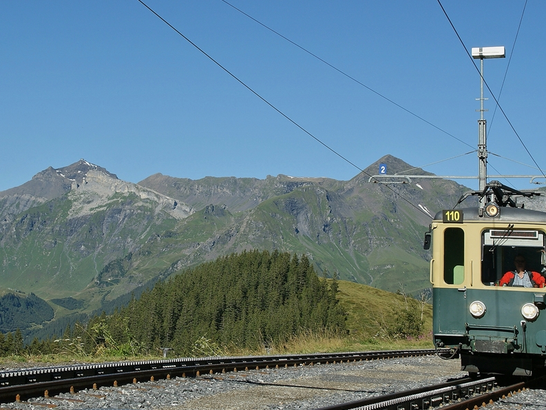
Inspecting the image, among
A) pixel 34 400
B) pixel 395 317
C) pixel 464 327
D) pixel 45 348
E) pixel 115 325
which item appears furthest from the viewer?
pixel 115 325

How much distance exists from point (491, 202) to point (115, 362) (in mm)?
8579

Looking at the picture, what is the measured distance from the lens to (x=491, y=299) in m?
15.6

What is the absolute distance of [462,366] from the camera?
16814 millimetres

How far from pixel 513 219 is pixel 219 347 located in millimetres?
12389

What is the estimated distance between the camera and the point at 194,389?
41.7 feet

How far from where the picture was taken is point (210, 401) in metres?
11.6

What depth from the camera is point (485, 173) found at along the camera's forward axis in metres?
30.2

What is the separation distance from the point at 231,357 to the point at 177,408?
798cm

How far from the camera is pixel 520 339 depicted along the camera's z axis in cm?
1534

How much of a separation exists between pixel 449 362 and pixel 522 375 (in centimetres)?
816

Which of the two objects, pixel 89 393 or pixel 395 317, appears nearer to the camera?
pixel 89 393

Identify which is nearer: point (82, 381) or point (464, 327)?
point (82, 381)

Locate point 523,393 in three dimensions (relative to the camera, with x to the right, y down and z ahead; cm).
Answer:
(496, 372, 1526)

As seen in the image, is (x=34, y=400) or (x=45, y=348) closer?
(x=34, y=400)

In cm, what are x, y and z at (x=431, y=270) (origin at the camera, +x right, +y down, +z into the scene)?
(339, 140, 1637)

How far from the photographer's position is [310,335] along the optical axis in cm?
3042

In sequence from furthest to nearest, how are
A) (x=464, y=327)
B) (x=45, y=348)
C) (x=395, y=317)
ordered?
(x=395, y=317), (x=45, y=348), (x=464, y=327)

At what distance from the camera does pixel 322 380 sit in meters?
15.8

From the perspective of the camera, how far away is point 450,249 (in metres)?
16.2

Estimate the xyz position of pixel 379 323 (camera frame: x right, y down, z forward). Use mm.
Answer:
(6282, 6994, 44937)

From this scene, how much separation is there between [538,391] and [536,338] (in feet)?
4.31

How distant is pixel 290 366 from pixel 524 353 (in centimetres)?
549
